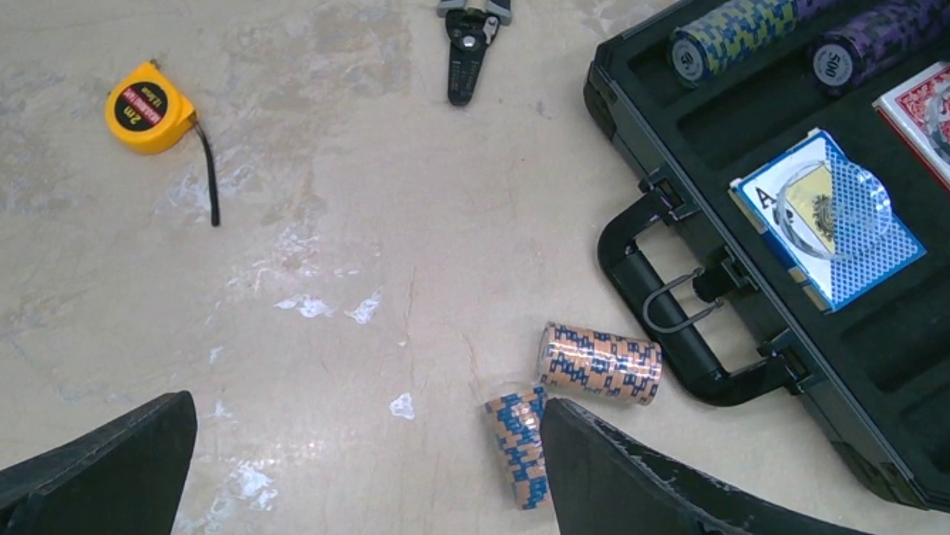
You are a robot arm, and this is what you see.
- Would you need to slide right to line up with the case @ (885, 360)?
- Yes.
- The yellow tape measure @ (148, 110) is on the left or the right of the end effector? Tell me briefly.
- Looks like left.
- How far does the hand have to reach forward to get level with the yellow tape measure @ (148, 110) (inches)? Tell me briefly.
- About 12.6 inches along the axis.
